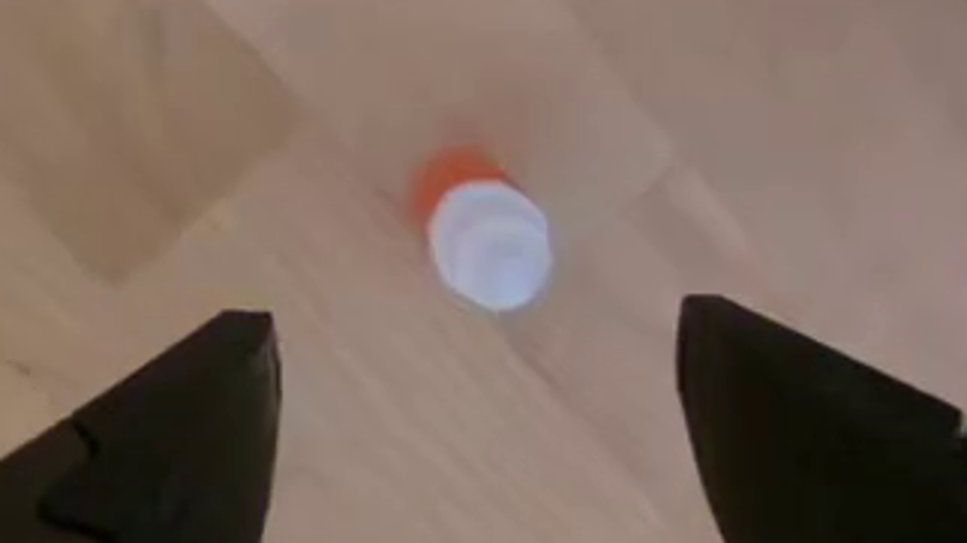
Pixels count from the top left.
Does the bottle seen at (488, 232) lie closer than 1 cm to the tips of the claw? no
